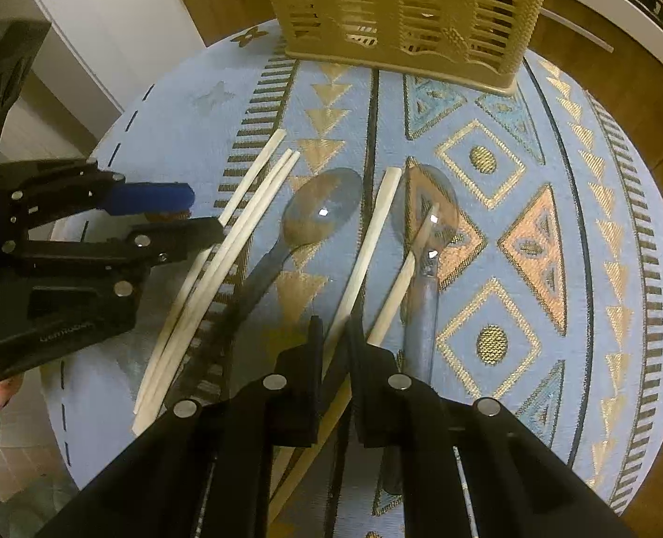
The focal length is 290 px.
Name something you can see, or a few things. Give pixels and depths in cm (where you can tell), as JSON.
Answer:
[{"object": "clear spoon", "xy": [323, 205]}, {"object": "tan slotted utensil basket", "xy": [403, 13], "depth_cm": 12.3}, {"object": "lone chopstick", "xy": [375, 229], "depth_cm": 14.3}]

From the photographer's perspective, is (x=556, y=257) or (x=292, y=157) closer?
(x=556, y=257)

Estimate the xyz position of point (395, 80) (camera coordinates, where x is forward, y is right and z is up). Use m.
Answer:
(0.170, 0.045, 0.133)

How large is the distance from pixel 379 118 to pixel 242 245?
114 millimetres

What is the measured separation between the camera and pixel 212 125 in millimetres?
185

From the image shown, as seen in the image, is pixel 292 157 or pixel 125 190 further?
pixel 292 157

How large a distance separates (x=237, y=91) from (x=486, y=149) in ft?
0.619

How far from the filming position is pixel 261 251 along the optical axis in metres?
0.151

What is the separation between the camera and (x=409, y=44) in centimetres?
14.7

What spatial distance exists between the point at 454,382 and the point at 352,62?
8.73 inches

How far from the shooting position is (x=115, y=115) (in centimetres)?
39.4

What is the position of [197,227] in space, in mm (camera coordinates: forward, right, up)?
(132, -67, 20)

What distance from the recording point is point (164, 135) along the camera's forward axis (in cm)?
19.4

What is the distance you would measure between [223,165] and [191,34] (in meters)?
0.577

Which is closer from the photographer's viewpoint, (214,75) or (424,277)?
(424,277)

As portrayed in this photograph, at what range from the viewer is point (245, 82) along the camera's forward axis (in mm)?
194

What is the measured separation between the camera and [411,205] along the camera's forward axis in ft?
0.475

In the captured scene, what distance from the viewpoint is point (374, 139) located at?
6.25 inches
